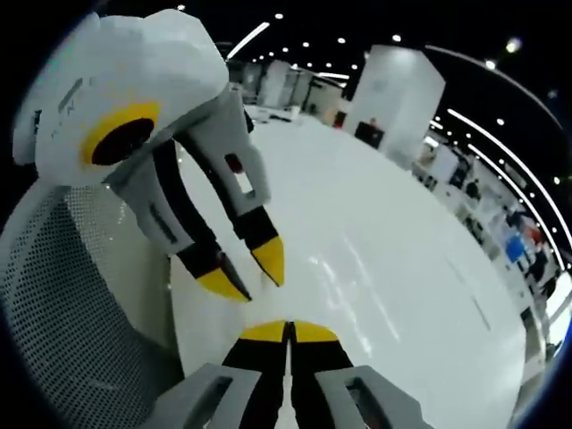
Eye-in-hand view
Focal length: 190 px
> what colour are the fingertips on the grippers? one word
Yellow
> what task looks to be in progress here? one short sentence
Two grippers are positioned over a bare white surface, with no object held.
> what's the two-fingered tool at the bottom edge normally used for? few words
grasping and holding objects
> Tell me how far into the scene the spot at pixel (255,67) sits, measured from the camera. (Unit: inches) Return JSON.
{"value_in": 127.0}
